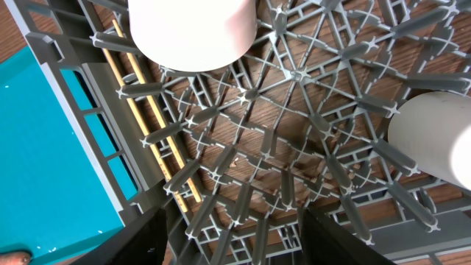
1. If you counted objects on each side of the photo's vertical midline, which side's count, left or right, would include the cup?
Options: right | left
right
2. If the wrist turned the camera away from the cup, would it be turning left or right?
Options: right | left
left
